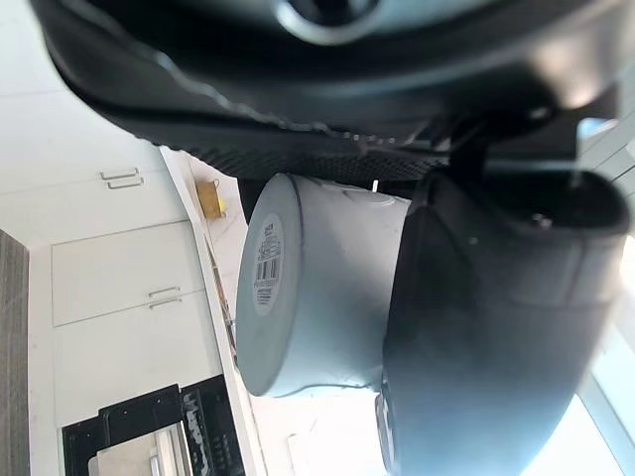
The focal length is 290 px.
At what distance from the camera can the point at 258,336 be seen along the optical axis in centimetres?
8.5

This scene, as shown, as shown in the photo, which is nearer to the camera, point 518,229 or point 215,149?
point 518,229

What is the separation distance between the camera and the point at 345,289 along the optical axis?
0.072 m

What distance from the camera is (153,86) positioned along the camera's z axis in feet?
0.146

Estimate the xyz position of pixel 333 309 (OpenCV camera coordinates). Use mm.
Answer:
(1, 13, 70)

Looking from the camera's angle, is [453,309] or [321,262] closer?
[453,309]

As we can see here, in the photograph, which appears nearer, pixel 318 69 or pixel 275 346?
pixel 318 69

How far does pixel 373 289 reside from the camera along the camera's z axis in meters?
0.074

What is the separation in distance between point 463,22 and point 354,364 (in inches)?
2.59

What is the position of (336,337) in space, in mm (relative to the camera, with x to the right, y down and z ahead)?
(1, 19, 70)

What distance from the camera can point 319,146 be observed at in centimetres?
5.8

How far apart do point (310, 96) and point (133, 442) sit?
1.227 meters

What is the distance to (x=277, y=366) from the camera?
70 mm

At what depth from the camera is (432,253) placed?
0.173ft

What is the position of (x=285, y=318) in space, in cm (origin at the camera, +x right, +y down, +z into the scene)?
(-1.1, 1.5, 7.0)

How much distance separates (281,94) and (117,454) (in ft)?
4.087

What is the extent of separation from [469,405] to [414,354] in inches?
0.47

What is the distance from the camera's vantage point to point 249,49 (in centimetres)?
4.1

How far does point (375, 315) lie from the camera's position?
0.237 feet
